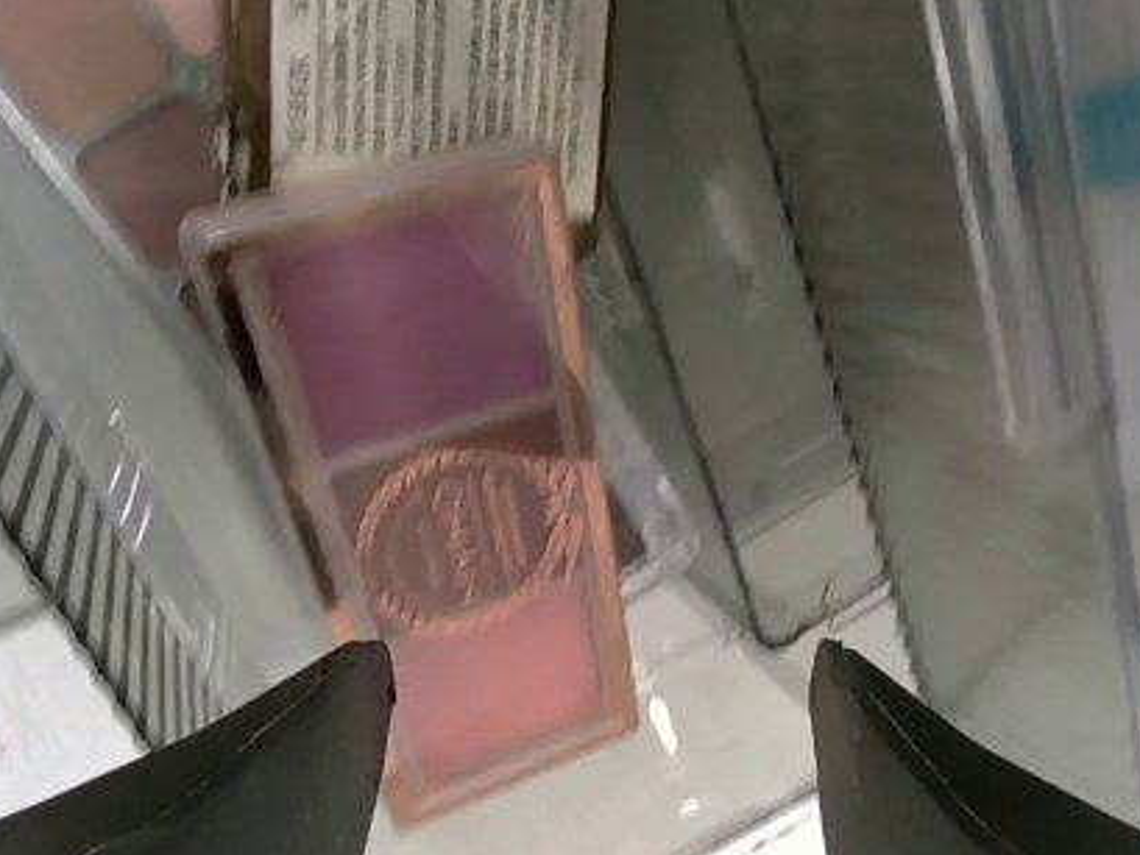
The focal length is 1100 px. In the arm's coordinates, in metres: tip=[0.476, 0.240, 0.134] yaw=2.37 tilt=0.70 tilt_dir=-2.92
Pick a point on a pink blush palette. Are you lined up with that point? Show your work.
Pink blush palette: pixel (452, 502)
Going straight down, the gripper lands at: (535, 603)
Error right in the image ~ -0.013 m
Error up in the image ~ 0.018 m
Image right, in the arm's axes = (cos(yaw), sin(yaw)) = (cos(2.37), sin(2.37)) = (-0.717, 0.697)
Image up, in the arm's axes = (-sin(yaw), cos(yaw)) = (-0.697, -0.717)
Move = error right * image right + error up * image up = -0.013 * (-0.717, 0.697) + 0.018 * (-0.697, -0.717) = (-0.003, -0.022) m
Goal = tip + move = (0.476, 0.240) + (-0.003, -0.022) = (0.473, 0.218) m
Length of the move = sqrt((-0.003)**2 + (-0.022)**2) = 0.022 m
Lined up (within 0.02 m)? 0.022 >= 0.02, so no
